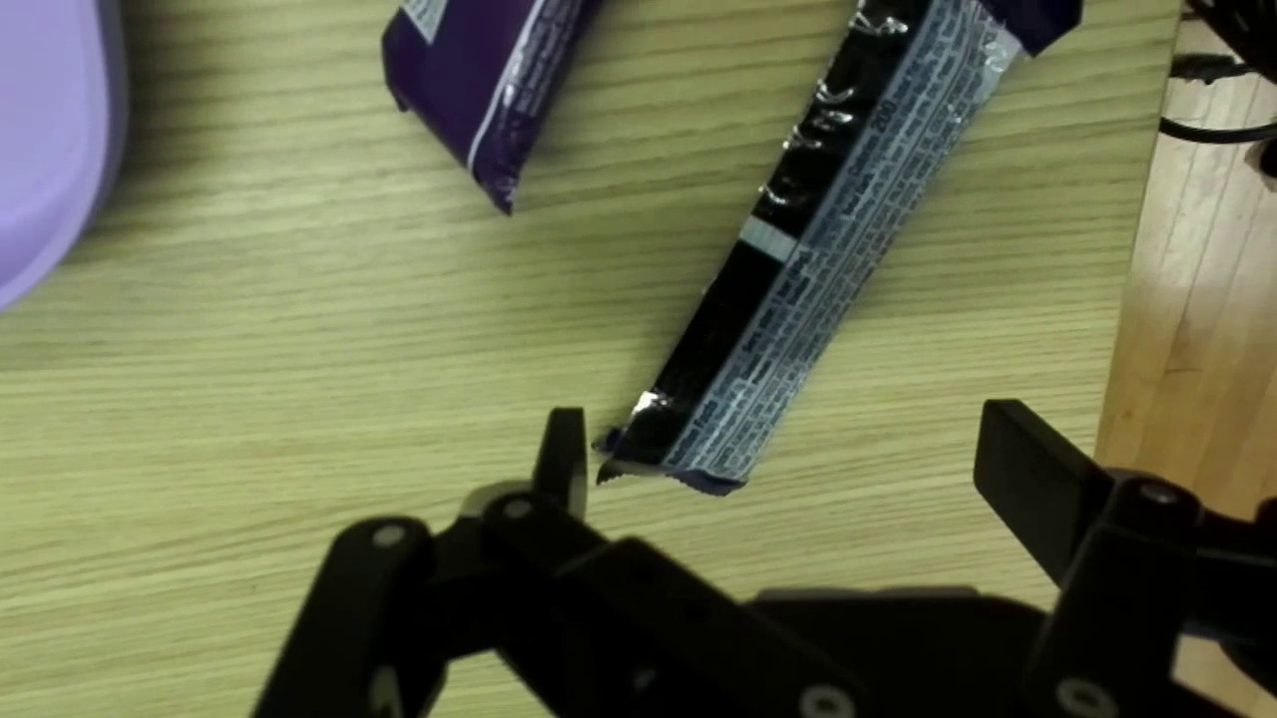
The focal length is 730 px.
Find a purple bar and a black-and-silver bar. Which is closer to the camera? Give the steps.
Purple bar: pixel (489, 90), depth ≈ 15.3 cm
Black-and-silver bar: pixel (827, 243), depth ≈ 19.3 cm
Comparison: 15.3 < 19.3
Answer: purple bar
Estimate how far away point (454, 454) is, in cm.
21.9
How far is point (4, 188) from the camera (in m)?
0.174
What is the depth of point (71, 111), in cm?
16.9
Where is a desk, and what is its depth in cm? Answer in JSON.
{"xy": [299, 400], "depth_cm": 20.7}
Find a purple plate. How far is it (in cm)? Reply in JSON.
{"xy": [44, 140], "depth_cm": 17.1}
